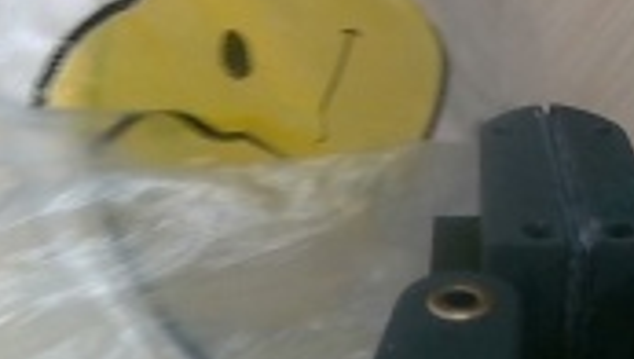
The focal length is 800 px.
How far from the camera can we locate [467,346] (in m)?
0.065

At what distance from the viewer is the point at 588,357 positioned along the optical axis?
0.077 metres

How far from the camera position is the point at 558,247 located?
0.075 m

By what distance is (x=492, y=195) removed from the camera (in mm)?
84

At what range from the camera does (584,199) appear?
83 millimetres
